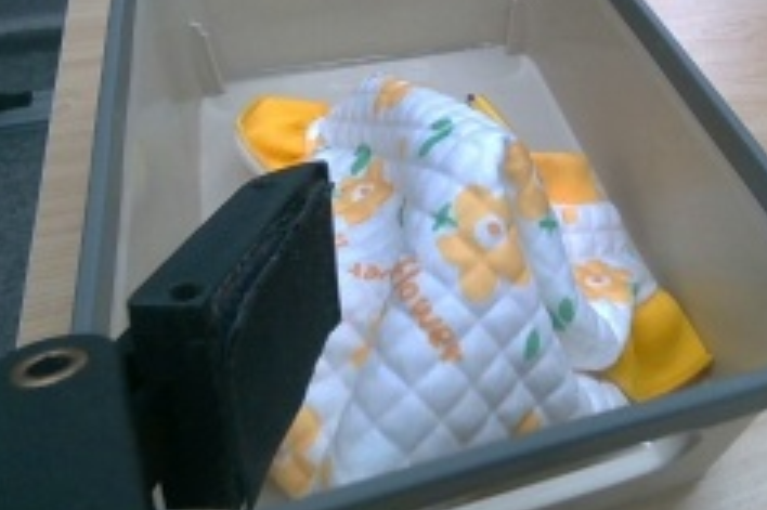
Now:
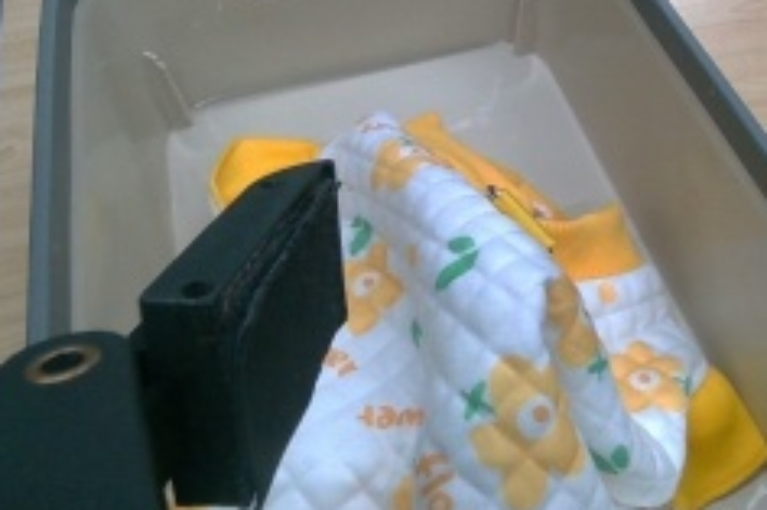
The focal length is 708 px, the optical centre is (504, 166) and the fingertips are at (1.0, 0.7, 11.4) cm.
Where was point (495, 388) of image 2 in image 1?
[458, 208]
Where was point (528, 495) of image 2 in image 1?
[479, 290]
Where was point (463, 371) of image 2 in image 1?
[434, 201]
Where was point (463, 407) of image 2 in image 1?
[432, 223]
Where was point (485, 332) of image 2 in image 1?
[455, 173]
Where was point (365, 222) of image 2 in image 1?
[366, 147]
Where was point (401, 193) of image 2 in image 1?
[397, 108]
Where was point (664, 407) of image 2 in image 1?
[612, 299]
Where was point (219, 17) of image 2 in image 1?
out of view
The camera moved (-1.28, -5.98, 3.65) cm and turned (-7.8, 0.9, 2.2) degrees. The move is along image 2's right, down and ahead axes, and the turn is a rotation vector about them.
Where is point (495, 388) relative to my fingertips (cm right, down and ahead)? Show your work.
In image 1: (458, 208)
Lens distortion: small
Corrected for the turn = (458, 208) rotated by (7.8, -0.9, -2.2) degrees = (447, 113)
Disparity in y = 113 − 388 = -275 px
Pixels from centre = 113 − 166 = -53 px
Depth = (focal length × move down − pixels from centre × move ahead) / disparity = (708 × (-5.98) − (-53) × 3.65) / (-275) = (-4233.84 − (-193.45)) / (-275) = -4040.39 / (-275) = 14.7 cm
Right of the camera = (x − centre x) × depth / focal length = (495 − 504) × 14.7 / 708 = -0.2 cm
Down from the camera = (y − centre y) × depth / focal length = (388 − 166) × 14.7 / 708 = 4.6 cm
Offset = (right, down, depth) − fingertips = (-0.2, 4.6, 14.7) − (1.0, 0.7, 11.4) = (-1.2, 3.9, 3.3) cm
Between the fingers? no
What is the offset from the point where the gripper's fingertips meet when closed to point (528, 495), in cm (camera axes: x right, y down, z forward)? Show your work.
In image 1: (479, 290)
Lens distortion: small
Corrected for the turn = (479, 290) rotated by (7.8, -0.9, -2.2) degrees = (471, 194)
Disparity in y = 194 − 495 = -301 px
Pixels from centre = 194 − 166 = 28 px
Depth = (focal length × move down − pixels from centre × move ahead) / disparity = (708 × (-5.98) − 28 × 3.65) / (-301) = (-4233.84 − 102.2) / (-301) = -4336.04 / (-301) = 14.4 cm
Right of the camera = (x − centre x) × depth / focal length = (528 − 504) × 14.4 / 708 = 0.5 cm
Down from the camera = (y − centre y) × depth / focal length = (495 − 166) × 14.4 / 708 = 6.7 cm
Offset = (right, down, depth) − fingertips = (0.5, 6.7, 14.4) − (1.0, 0.7, 11.4) = (-0.5, 6.0, 3.0) cm
Between the fingers? no
